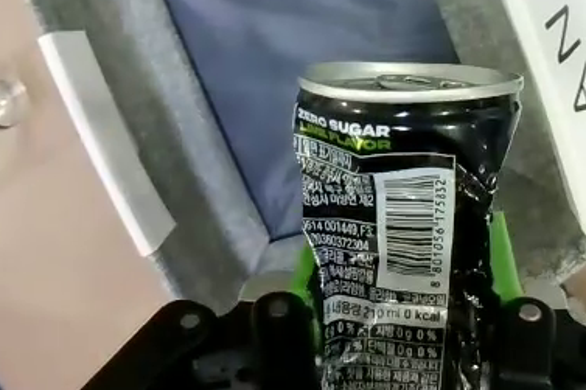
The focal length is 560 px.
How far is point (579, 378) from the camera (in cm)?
10.2
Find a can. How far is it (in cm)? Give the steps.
Position in the image: (401, 143)
Edges: (307, 237), (488, 257)
Size in pixels = sqrt((488 - 307)**2 + (257 - 237)**2) = 182 px
Actual size ~ 4.0 cm
Depth = focal length * actual size / size in pixels = 560 * 4.0 / 182 = 12.3 cm
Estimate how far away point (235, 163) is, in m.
0.33
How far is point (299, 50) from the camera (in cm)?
31.5
